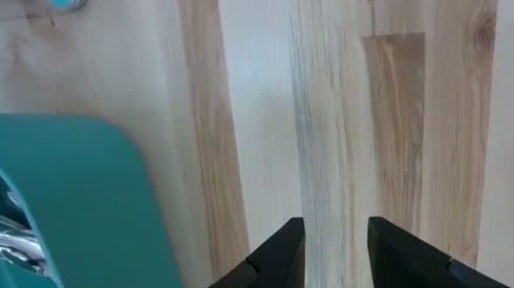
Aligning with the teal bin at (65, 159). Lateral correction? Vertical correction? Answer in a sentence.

In the wrist camera view, aligning the jaws with the teal bin takes a move of 12.8 cm to the left and 0.6 cm up.

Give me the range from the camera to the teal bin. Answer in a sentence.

Looking through the camera, the teal bin is about 16.5 cm away.

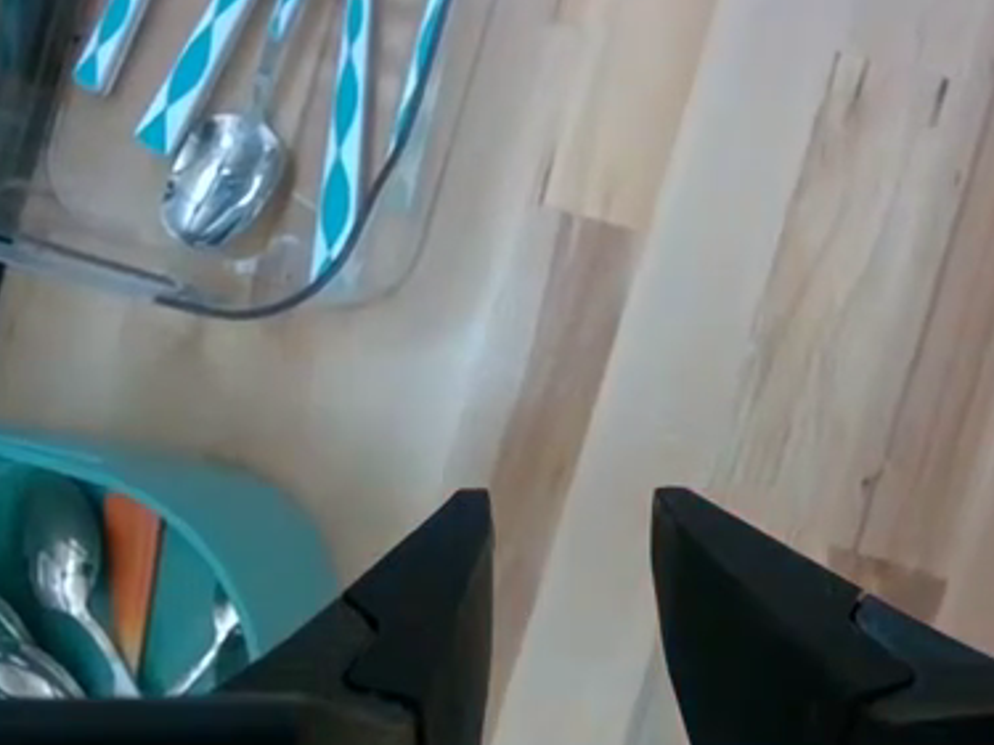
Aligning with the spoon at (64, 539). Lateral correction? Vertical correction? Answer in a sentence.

In the wrist camera view, aligning the jaws with the spoon at (64, 539) takes a move of 16.5 cm to the left and 10.3 cm down.

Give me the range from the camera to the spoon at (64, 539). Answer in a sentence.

Looking through the camera, the spoon at (64, 539) is about 30.7 cm away.

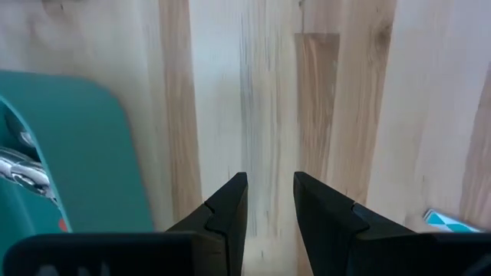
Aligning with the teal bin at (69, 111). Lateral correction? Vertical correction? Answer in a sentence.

In the wrist camera view, aligning the jaws with the teal bin takes a move of 12.7 cm to the left and 1.9 cm up.

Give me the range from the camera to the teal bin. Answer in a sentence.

Looking through the camera, the teal bin is about 16.1 cm away.

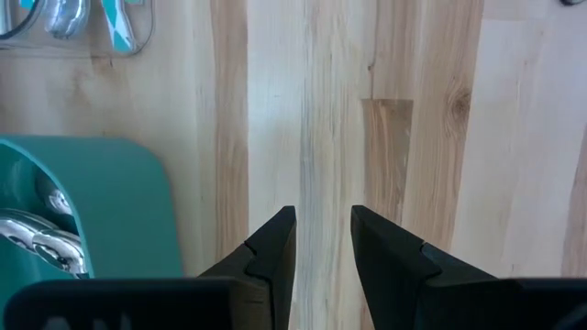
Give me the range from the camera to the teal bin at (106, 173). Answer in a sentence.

Looking through the camera, the teal bin is about 17.3 cm away.

